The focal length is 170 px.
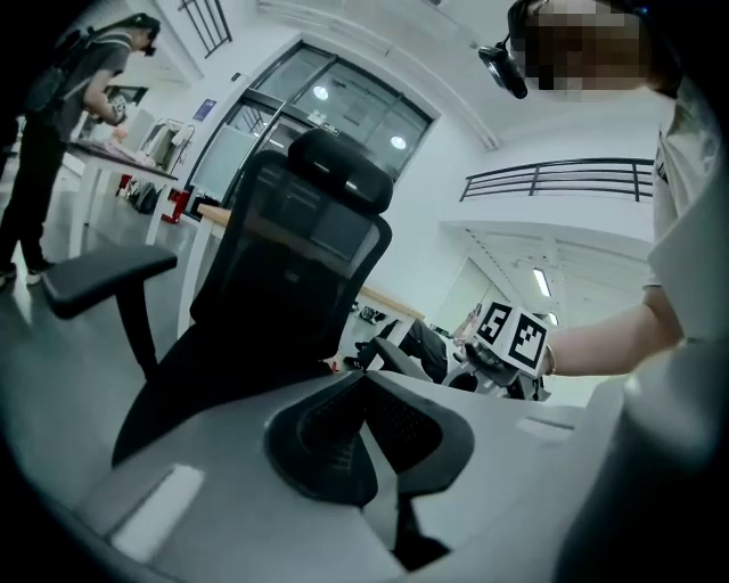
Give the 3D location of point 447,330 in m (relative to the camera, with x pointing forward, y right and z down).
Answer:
(4.290, 2.233, 1.179)

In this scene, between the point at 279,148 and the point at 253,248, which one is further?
the point at 279,148

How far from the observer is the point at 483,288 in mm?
4309

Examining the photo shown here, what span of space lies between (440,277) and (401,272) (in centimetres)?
101.3

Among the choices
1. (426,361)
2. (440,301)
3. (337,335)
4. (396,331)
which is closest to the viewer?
(337,335)

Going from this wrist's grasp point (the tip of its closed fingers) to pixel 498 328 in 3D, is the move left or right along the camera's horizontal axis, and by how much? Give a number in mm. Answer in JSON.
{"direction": "right", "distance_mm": 161}

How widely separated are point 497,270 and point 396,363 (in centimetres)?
531.6

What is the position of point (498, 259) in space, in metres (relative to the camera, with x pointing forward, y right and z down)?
(3.650, 3.364, -0.701)

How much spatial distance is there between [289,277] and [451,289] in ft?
13.66

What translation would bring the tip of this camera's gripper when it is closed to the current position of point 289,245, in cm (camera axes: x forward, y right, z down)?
(35.1, -21.8, -17.2)

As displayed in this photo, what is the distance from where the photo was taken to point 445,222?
10.477ft

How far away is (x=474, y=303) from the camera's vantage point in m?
4.36

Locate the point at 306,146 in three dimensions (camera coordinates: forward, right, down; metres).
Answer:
(0.399, -0.163, -0.404)

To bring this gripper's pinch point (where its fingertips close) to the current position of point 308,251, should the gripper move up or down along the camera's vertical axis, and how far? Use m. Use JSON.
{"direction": "up", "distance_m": 0.160}

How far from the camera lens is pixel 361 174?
1.642 ft

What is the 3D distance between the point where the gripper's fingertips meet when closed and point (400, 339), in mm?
774

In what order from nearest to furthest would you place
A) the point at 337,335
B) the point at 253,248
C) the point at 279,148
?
the point at 253,248, the point at 337,335, the point at 279,148

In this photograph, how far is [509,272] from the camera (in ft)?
12.55

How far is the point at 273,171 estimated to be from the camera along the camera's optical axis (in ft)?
1.35

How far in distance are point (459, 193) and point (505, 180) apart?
103.5cm

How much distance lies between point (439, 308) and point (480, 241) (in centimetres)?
187.0

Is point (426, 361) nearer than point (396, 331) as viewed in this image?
No

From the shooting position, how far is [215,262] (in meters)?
0.36

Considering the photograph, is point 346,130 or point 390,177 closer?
point 390,177

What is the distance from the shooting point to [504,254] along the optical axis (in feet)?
10.68

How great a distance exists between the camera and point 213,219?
0.42 m

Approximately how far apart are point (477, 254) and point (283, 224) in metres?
4.60
